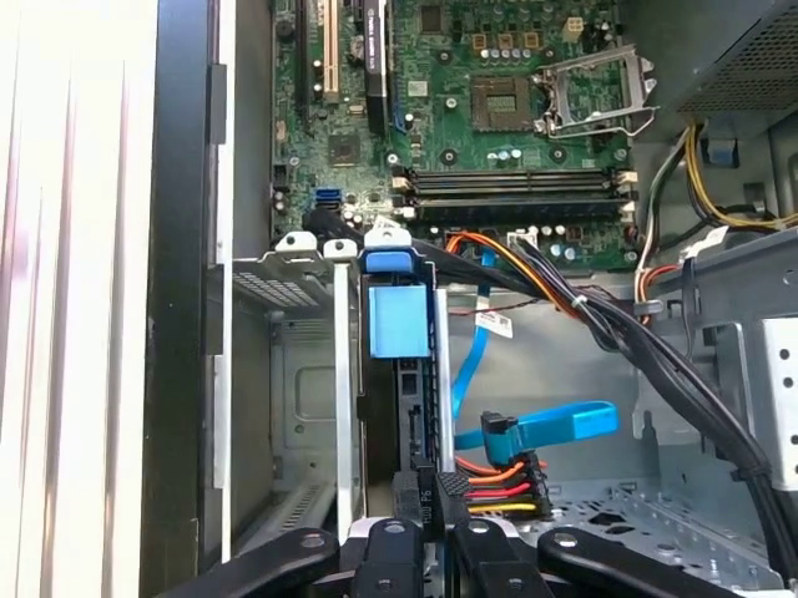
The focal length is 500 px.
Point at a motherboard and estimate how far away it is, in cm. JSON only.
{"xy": [419, 123], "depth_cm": 34.0}
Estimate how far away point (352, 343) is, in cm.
18.9
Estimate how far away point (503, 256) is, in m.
0.281
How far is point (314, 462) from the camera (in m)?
0.324
